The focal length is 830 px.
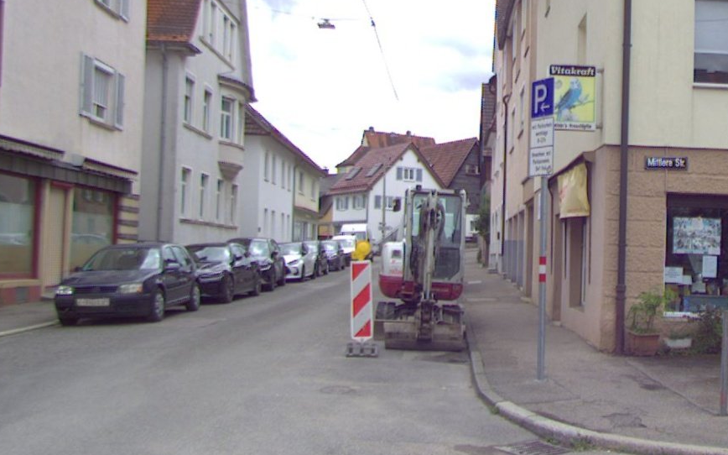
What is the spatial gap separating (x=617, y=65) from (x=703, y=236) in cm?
265

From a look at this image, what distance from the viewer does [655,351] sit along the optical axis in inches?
422

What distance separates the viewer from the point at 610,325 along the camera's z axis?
11168mm

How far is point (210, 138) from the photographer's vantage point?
33218 mm

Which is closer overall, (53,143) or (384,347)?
(384,347)

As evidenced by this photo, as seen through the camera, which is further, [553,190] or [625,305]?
[553,190]

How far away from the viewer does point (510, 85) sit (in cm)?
3443

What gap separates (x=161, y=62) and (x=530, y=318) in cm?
1787

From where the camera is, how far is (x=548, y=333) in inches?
520

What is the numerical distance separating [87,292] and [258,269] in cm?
888

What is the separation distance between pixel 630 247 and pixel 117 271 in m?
9.54

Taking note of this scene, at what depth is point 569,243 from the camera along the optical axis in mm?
14592

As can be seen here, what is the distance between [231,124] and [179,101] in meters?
5.80

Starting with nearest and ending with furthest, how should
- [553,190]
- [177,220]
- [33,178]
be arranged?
[553,190] < [33,178] < [177,220]

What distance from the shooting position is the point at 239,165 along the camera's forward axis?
41.3 m

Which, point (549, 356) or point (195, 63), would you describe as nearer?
point (549, 356)

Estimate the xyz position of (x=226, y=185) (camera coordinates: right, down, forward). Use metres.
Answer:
(-5.44, -1.61, 35.61)

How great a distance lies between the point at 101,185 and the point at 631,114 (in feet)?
51.2

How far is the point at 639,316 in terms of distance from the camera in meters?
11.1

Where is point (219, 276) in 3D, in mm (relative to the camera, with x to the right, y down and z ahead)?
(-3291, 1108, 20569)

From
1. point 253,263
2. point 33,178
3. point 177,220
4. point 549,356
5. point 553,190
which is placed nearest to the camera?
point 549,356

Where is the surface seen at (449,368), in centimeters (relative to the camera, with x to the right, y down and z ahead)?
(110, 169, 1040)

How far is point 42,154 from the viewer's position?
19.4 meters
